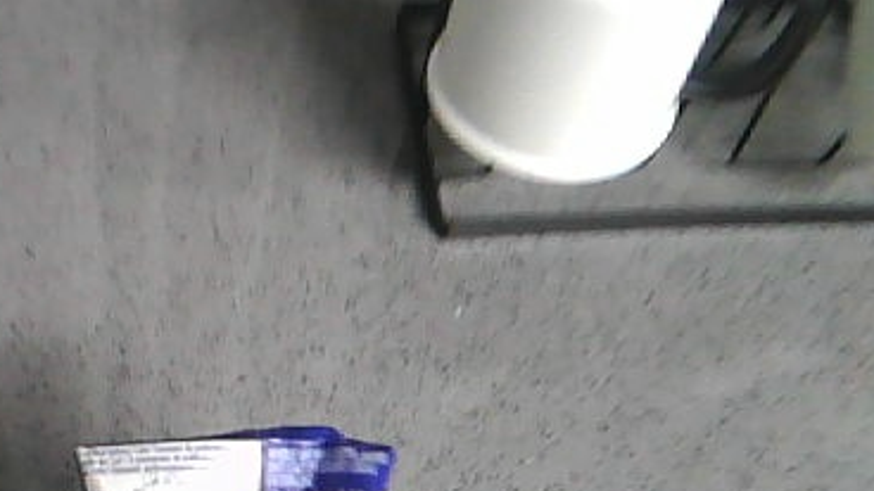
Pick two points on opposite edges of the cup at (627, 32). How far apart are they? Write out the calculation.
Real span ≈ 14.4 cm
Edge pixels: (442, 32), (808, 32)
Apparent span = 808 − 442 = 366 px
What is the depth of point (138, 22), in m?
0.565
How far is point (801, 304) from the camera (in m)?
0.523
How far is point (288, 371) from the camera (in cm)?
48.8
